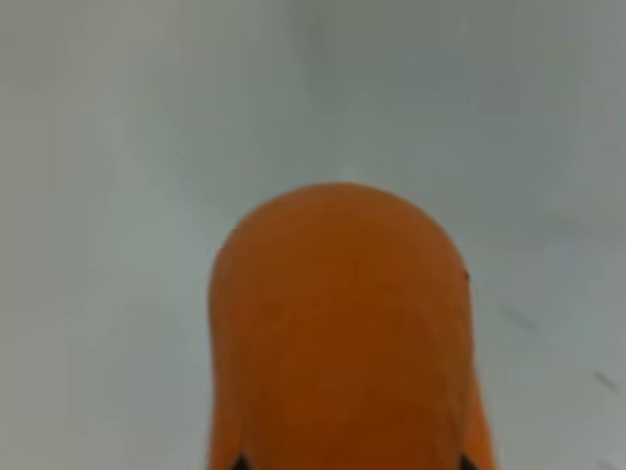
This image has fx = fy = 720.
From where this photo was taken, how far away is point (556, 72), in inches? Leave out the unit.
7.8
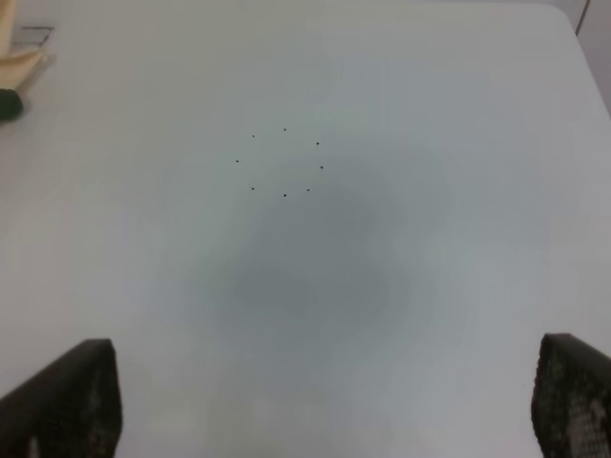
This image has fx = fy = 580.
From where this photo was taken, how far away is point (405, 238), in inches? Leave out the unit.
17.5
